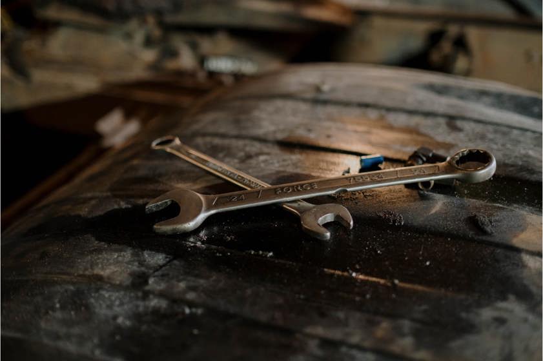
| longest side of the combination wrench at (318, 187) | 27.3cm |
| the combination wrench at (318, 187) range from camera | 52.8cm |
